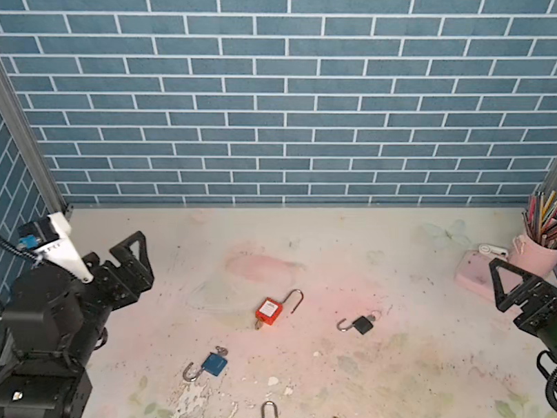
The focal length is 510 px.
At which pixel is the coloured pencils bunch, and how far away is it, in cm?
(548, 218), 106.0 cm
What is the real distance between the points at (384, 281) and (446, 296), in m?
0.133
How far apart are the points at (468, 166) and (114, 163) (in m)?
0.827
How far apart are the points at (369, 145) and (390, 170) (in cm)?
9.6
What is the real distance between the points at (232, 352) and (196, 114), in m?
0.503
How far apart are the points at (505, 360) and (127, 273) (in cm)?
74.4
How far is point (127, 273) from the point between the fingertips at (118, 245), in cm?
9.2
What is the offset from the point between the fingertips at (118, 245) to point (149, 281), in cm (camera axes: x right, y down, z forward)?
6.1, 4.6, -6.9
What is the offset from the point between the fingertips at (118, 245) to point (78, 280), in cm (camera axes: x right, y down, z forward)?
-1.9, 4.4, -9.2
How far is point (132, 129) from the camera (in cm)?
110.4
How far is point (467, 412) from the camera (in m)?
0.903
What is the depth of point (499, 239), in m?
1.201
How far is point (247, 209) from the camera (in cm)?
126.4
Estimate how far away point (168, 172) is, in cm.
119.5
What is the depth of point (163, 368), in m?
0.966
